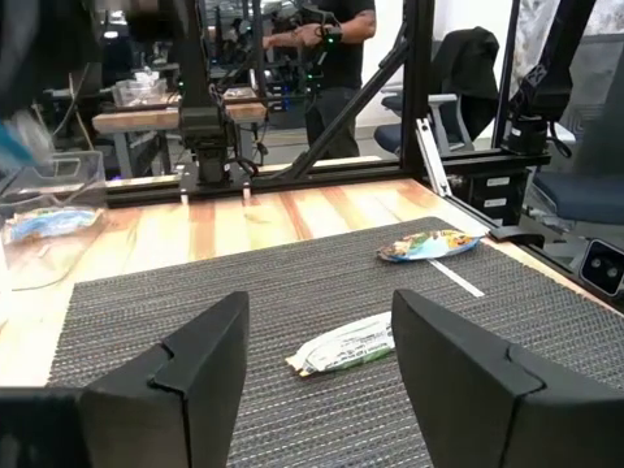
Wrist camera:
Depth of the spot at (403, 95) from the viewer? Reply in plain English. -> Approximately 0.78 m.
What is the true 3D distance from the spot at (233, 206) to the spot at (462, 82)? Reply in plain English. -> Close to 2.34 m.
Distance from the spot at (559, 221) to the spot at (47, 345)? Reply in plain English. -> ~1.93 m
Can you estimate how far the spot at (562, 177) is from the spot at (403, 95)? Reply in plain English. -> I'd say 1.50 m.
